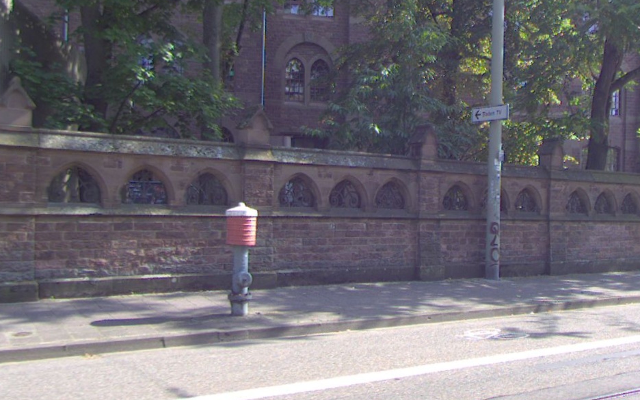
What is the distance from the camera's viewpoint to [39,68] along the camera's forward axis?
1134cm

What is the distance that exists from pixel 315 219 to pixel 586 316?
4.61 m

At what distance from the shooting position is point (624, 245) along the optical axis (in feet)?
51.4

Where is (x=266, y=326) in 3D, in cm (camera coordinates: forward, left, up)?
(820, 64, -147)

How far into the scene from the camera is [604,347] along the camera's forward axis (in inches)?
283

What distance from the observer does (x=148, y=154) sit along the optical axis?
10.1 m

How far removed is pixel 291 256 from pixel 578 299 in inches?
192

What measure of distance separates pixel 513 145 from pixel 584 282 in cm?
1050

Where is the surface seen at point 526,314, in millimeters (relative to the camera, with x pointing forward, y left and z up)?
(9551, -2992, -1587)

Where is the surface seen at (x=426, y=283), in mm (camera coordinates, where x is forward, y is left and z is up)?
(11736, -1882, -1416)

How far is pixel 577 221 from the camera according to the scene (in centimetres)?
1483

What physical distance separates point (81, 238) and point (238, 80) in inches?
833

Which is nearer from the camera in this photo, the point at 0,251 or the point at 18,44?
the point at 0,251

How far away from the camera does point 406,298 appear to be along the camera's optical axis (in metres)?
10.1

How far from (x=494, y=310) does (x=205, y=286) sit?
4408 millimetres

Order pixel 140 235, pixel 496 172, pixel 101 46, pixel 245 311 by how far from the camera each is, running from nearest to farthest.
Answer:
pixel 245 311 < pixel 140 235 < pixel 101 46 < pixel 496 172

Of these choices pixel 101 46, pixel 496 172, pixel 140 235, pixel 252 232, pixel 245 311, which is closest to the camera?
pixel 245 311

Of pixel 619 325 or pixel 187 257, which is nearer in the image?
pixel 619 325

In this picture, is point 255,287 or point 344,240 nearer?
point 255,287

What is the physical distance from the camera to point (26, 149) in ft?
30.3

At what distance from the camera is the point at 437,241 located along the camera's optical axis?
1284 cm

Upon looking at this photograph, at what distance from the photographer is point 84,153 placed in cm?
964

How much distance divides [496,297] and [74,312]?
6.14 m
